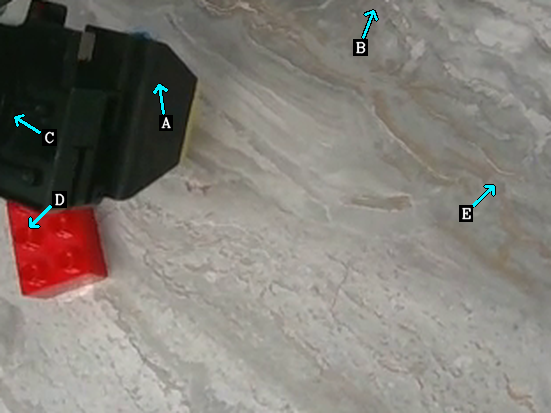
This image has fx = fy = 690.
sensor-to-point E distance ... 28.6 centimeters
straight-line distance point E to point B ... 9.6 centimeters
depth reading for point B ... 31.1 centimeters
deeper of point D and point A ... point D
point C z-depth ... 21.4 centimeters
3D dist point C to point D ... 9.4 centimeters
